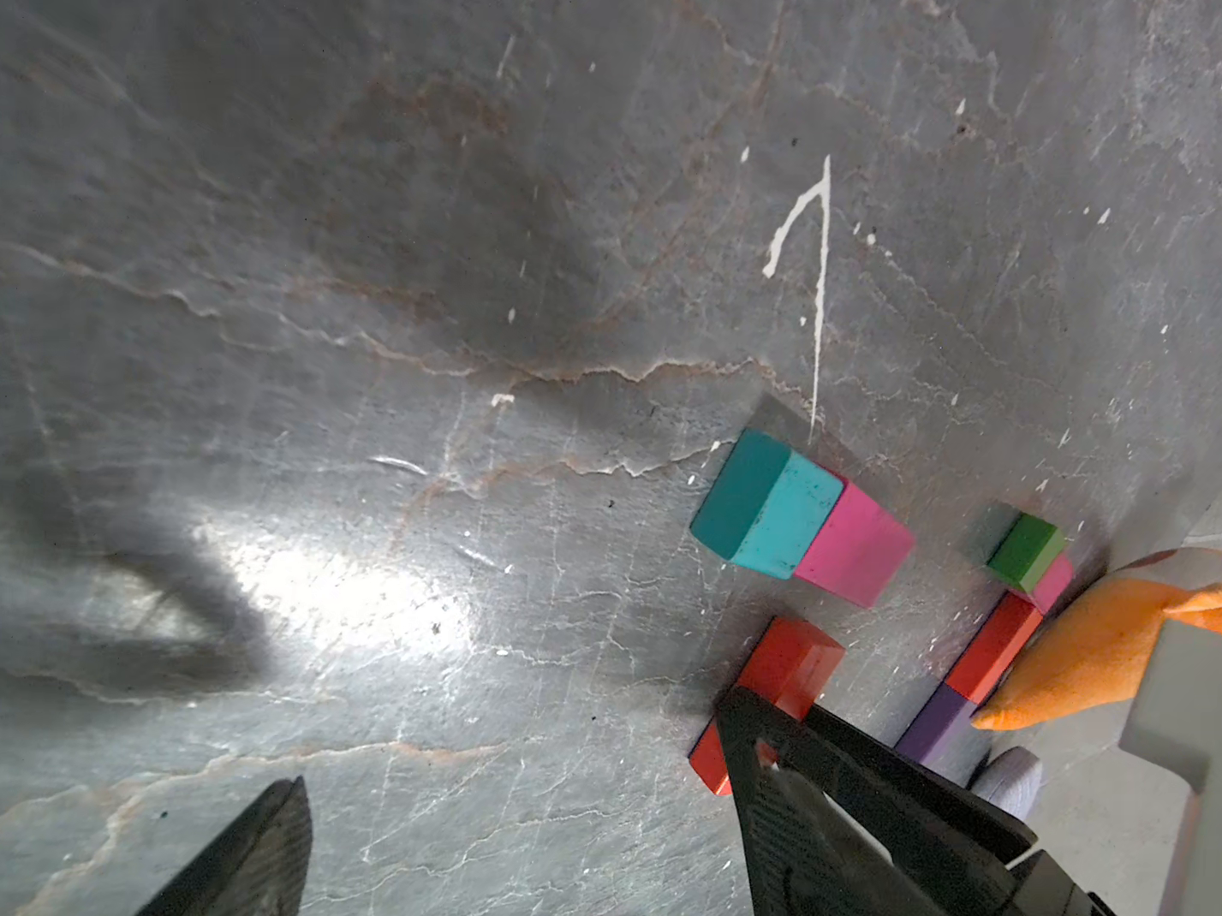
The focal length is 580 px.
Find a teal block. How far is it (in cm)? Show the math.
Position in the image: (772, 497)
Edge pixels: (735, 562), (797, 453)
Size in pixels = √((797 - 735)² + (562 - 453)²) = 125 px
Physical size ≈ 2.8 cm
Depth = focal length × physical size / size in pixels = 580 × 2.8 / 125 = 13.0 cm
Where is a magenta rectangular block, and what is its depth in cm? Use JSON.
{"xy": [1058, 575], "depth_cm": 30.7}
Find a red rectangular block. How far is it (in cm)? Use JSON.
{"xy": [973, 679], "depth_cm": 32.2}
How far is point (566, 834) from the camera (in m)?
0.184
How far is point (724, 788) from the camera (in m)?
0.204
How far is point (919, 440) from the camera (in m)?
0.194
